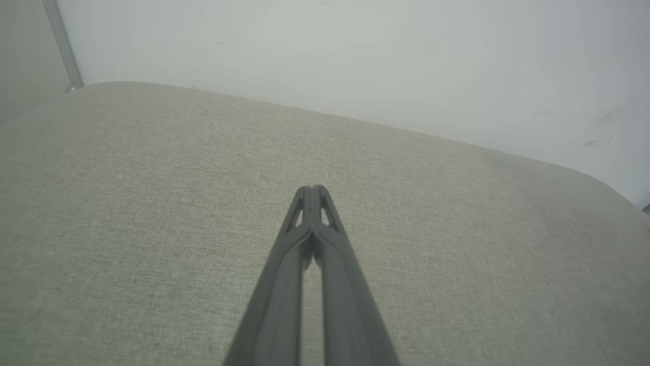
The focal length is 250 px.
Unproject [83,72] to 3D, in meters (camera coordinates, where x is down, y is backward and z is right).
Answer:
(-0.258, -0.600, -0.607)

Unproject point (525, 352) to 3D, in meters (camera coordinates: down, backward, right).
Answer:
(0.145, -0.192, 0.164)

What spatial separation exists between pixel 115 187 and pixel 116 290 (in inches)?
4.16

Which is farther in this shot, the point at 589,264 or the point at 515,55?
the point at 515,55

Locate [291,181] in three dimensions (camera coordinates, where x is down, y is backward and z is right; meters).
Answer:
(0.007, -0.279, -0.036)

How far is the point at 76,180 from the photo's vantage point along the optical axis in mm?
223

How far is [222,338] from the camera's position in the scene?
0.157 m

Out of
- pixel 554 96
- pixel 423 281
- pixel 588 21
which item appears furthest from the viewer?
pixel 554 96

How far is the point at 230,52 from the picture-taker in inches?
22.45

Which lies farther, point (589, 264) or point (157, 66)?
point (157, 66)

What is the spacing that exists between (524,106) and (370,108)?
1.339 feet

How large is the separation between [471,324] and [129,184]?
32.7 cm

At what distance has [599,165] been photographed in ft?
2.490

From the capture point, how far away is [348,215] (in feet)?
0.834

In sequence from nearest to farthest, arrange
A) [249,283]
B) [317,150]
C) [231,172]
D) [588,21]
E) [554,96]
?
[249,283] < [231,172] < [317,150] < [588,21] < [554,96]

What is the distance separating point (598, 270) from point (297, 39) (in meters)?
0.628

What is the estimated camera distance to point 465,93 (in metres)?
0.622

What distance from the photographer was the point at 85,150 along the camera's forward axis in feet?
0.840

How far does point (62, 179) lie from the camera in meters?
0.221

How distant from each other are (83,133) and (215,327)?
0.282 meters

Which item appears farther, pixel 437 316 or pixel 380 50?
pixel 380 50

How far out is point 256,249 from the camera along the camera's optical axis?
205mm
